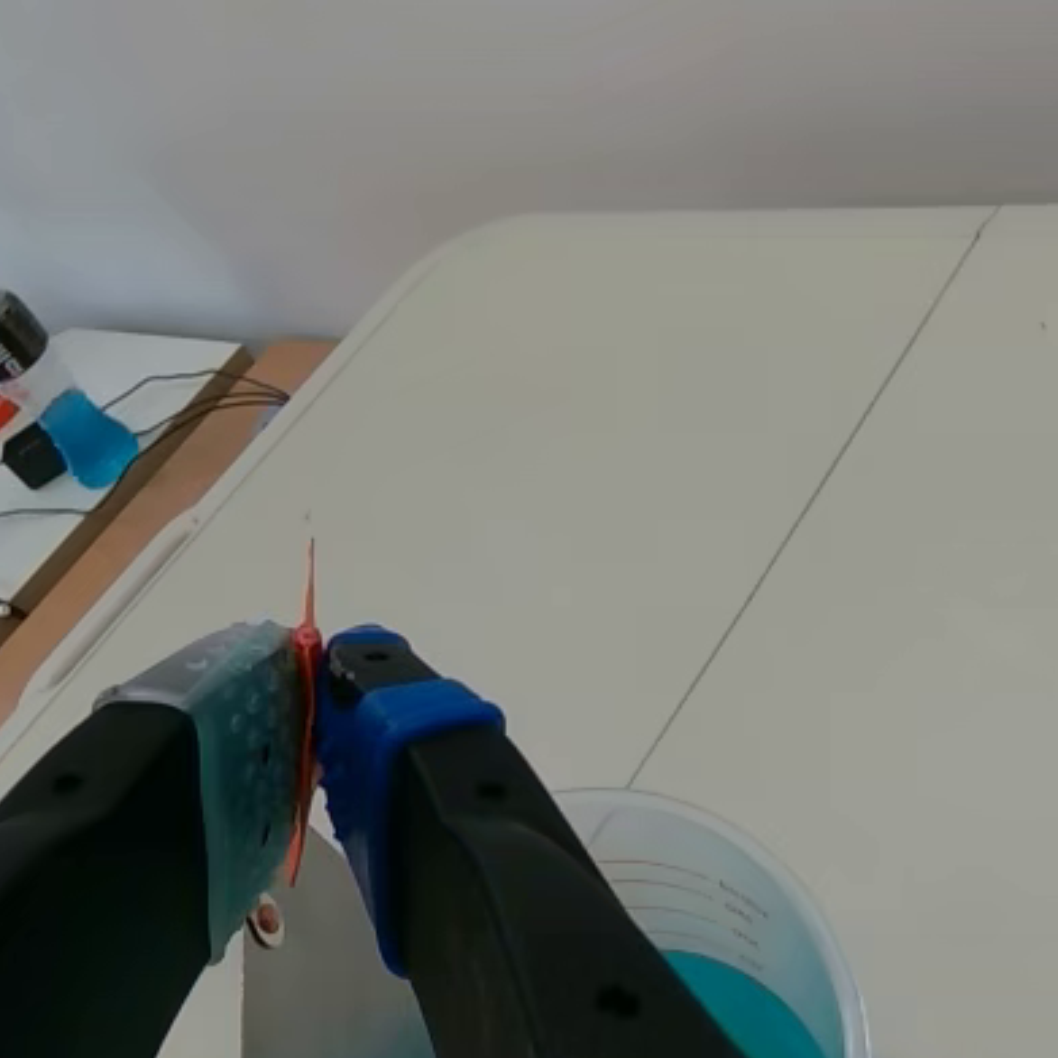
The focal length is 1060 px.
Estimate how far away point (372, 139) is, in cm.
75.2
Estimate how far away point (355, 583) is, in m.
0.420
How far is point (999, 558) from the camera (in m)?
0.304
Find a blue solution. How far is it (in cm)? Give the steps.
Location: (93, 445)
Edges: (47, 412), (122, 469)
Apparent size = √((122 − 47)² + (469 − 412)²) = 94 px
Physical size ≈ 8.3 cm
Distance from the camera = focal length × physical size ÷ apparent size = 1060 × 8.3 ÷ 94 = 93.6 cm
